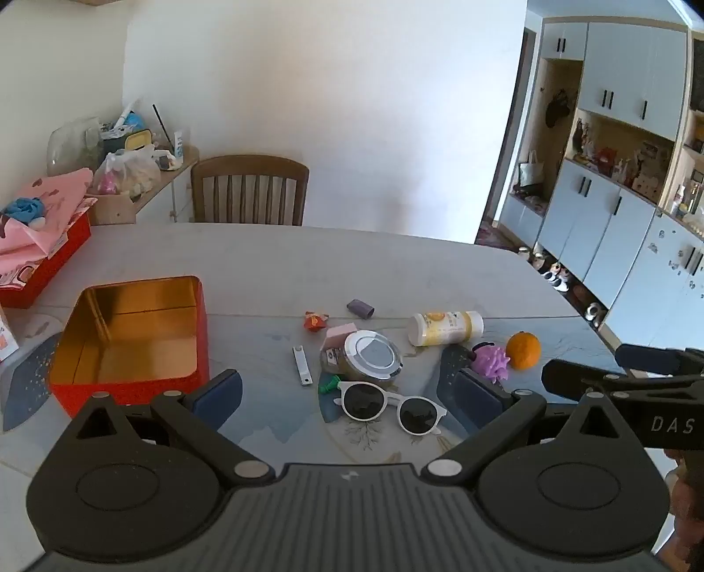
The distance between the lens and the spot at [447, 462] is 6.1 cm.
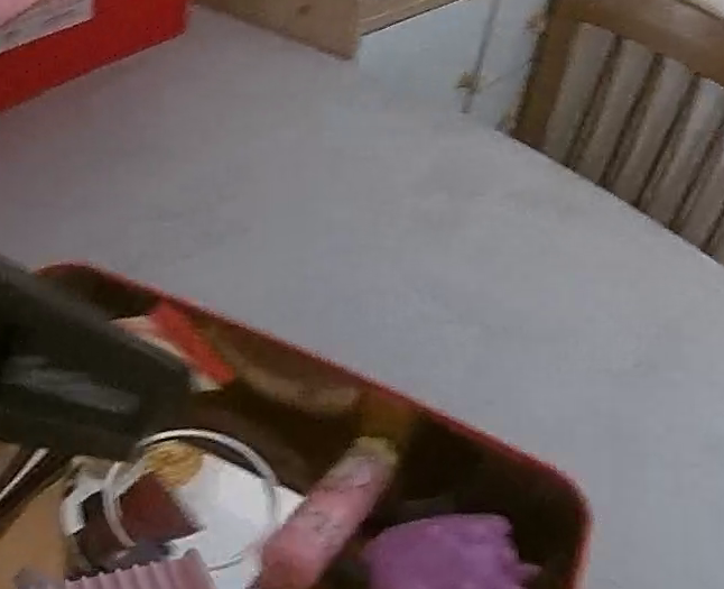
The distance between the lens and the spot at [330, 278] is 37.7 cm.
